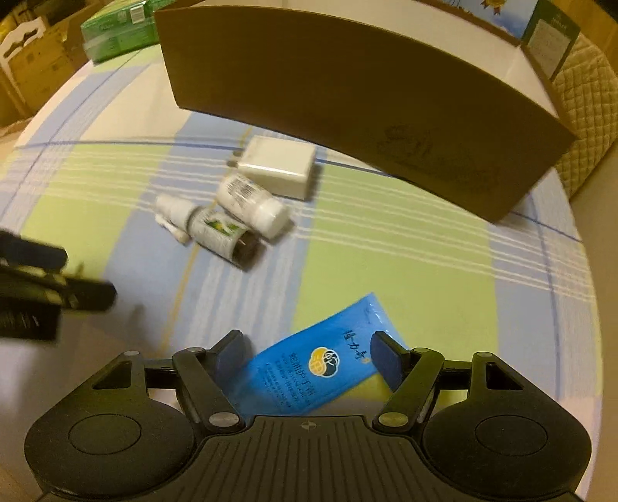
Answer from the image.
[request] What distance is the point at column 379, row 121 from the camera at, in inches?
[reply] It's 7.4 in away.
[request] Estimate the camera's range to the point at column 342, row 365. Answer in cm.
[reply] About 15.6 cm.
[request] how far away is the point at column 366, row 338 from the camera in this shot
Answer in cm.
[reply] Its depth is about 16.4 cm.
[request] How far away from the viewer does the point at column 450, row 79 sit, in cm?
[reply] I'd say 13.3 cm.
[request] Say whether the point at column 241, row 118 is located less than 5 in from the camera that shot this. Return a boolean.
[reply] false
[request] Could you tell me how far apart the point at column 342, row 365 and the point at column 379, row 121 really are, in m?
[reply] Roughly 0.168 m in a straight line.
